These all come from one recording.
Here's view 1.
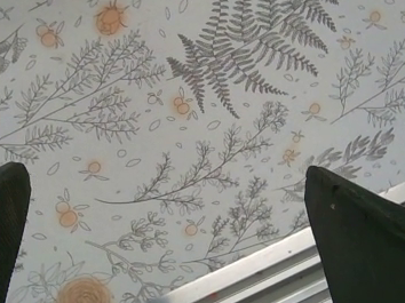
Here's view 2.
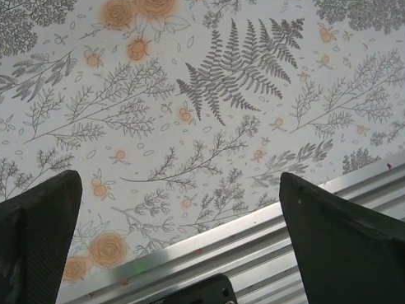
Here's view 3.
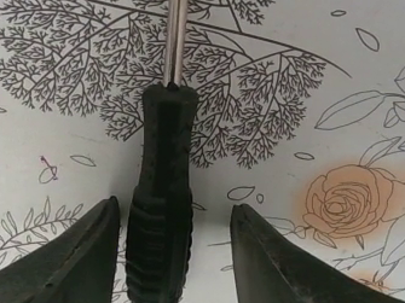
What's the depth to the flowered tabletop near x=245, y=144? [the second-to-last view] around 0.362 m
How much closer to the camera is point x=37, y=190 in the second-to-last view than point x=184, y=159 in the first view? 0.234 m
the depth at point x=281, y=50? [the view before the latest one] around 0.356 m
